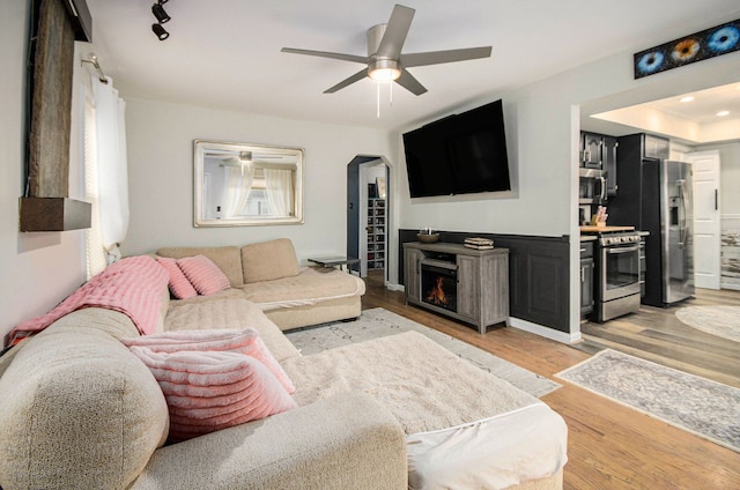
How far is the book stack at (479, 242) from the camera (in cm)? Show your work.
Edges: (463, 242), (494, 244)
True size ≈ 32.6 cm
Size in the image = √((494 − 463)² + (244 − 242)²) = 31 px
Focal length ≈ 350 px
Depth = focal length × true size ÷ size in the image = 350 × 32.6 ÷ 31 = 368.1 cm
